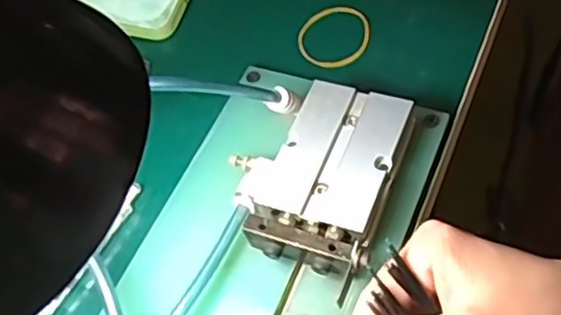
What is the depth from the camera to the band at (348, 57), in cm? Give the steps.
Edges: (297, 37), (370, 37)
Actual size across the line of sight ~ 4.4 cm
Apparent size = 370 - 297 = 73 px
Focal length ~ 670 px
Distance = focal length * actual size / apparent size = 670 * 4.4 / 73 = 40.4 cm
